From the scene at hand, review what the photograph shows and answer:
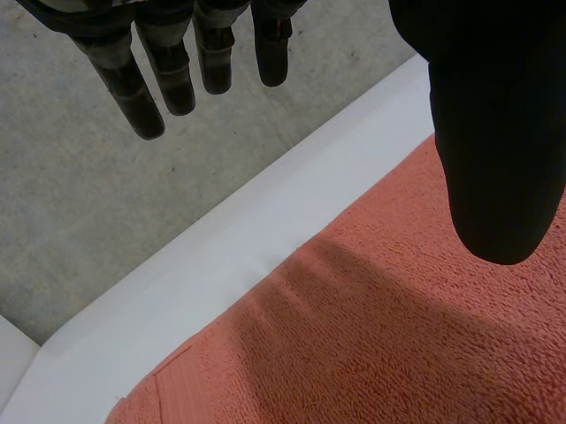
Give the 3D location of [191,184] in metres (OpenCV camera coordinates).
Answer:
(-0.168, -0.056, 0.631)

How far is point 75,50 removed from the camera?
21.16 inches

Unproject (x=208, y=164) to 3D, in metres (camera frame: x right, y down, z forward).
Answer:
(-0.138, -0.092, 0.636)

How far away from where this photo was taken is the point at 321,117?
0.696m

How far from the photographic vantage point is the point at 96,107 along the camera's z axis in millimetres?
560

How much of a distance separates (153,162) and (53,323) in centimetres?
32.4

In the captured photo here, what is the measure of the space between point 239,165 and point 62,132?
0.292 metres

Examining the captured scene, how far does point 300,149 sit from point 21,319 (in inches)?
21.69

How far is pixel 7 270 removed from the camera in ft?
1.816

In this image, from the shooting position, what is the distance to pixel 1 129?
521 millimetres

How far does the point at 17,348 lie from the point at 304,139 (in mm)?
587

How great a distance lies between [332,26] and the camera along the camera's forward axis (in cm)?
67.5

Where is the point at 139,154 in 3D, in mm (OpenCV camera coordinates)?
(-248, -105, 594)

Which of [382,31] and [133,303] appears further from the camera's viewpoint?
[382,31]

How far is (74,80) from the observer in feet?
1.783

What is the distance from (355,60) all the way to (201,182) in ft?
1.306

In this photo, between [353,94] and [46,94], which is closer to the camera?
[46,94]

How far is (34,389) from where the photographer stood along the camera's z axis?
43.3cm

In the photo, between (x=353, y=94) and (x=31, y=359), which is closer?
(x=31, y=359)

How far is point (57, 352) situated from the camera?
49.3cm

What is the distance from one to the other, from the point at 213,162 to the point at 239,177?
0.054m
